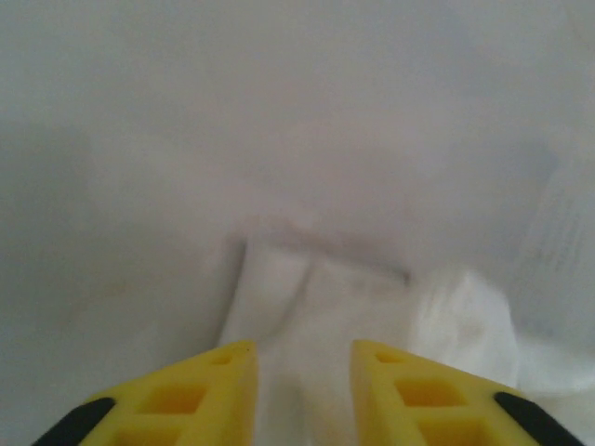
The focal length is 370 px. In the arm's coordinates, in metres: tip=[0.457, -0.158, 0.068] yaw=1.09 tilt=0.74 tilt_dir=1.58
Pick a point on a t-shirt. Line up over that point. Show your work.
T-shirt: pixel (279, 288)
Where the gripper would land: (226, 311)
Offset right in the image ≈ 0.023 m
Offset up in the image ≈ 0.004 m
Image right, in the arm's axes = (cos(yaw), sin(yaw)) = (cos(1.09), sin(1.09)) = (0.462, 0.887)
Image up, in the arm's axes = (-sin(yaw), cos(yaw)) = (-0.887, 0.462)
Move = offset right * image right + offset up * image up = 0.023 * (0.462, 0.887) + 0.004 * (-0.887, 0.462) = (0.007, 0.022) m
New position = tip + move = (0.457, -0.158) + (0.007, 0.022) = (0.464, -0.136) m
Distance to move = sqrt(0.007^2 + 0.022^2) = 0.023 m
Already lined up (within 0.02 m)? 0.023 >= 0.02, so no
